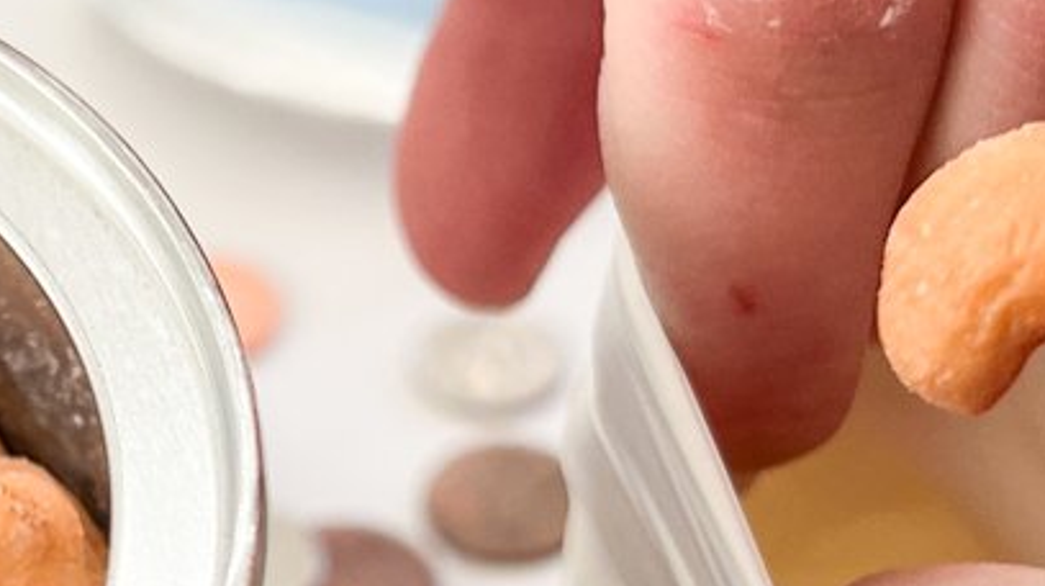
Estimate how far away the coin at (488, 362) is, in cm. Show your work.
Edges: (412, 369), (563, 369)
Physical span ≈ 3.0 cm
Apparent span = 563 - 412 = 151 px
Focal length ≈ 3280 px
Depth = focal length * physical span / apparent span = 3280 * 3.0 / 151 = 65.2 cm
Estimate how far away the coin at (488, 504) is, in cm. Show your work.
Edges: (425, 504), (568, 505)
Physical span ≈ 2.7 cm
Apparent span = sqrt((568 - 425)^2 + (505 - 504)^2) = 143 px
Depth = focal length * physical span / apparent span = 3280 * 2.7 / 143 = 61.9 cm
